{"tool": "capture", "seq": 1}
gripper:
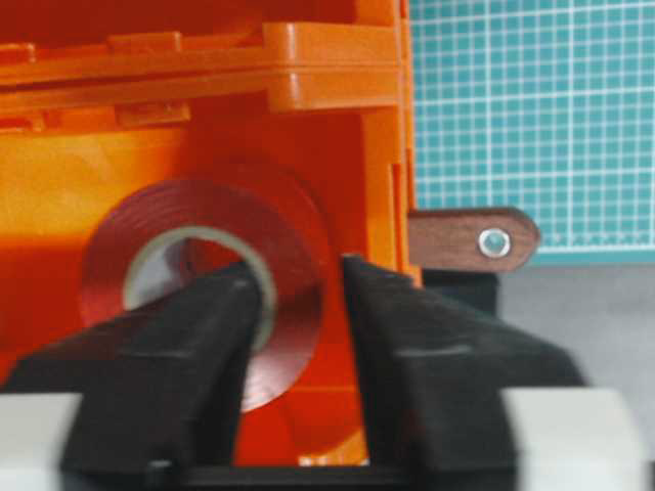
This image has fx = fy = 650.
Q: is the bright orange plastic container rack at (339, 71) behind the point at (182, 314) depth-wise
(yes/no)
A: Yes
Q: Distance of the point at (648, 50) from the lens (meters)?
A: Seen from the camera, the point at (648, 50) lies at a depth of 0.402 meters.
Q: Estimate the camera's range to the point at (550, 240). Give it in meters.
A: Judging by eye, the point at (550, 240) is 0.440 meters from the camera.
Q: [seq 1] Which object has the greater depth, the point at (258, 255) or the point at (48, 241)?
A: Of the pair the point at (258, 255) and the point at (48, 241), the one farther out is the point at (48, 241).
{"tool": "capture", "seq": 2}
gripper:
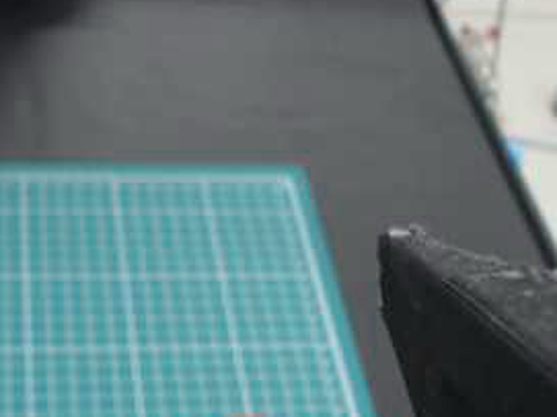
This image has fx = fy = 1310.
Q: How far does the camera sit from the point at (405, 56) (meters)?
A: The distance between the lens and the point at (405, 56) is 0.863 meters.
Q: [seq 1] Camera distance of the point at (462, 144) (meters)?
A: The camera is separated from the point at (462, 144) by 0.439 meters.
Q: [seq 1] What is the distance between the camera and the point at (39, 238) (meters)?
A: From the lens, the point at (39, 238) is about 0.250 meters away.
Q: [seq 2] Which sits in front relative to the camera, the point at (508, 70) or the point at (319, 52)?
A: Between the point at (508, 70) and the point at (319, 52), the lens is nearest to the point at (319, 52).
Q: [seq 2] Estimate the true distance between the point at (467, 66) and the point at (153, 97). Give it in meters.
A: The distance of the point at (467, 66) from the point at (153, 97) is about 0.215 meters.
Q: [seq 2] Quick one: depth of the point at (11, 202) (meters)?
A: The point at (11, 202) lies at roughly 0.696 meters from the camera.
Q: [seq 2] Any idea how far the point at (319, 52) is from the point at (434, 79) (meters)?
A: The distance from the point at (319, 52) to the point at (434, 79) is 0.076 meters.
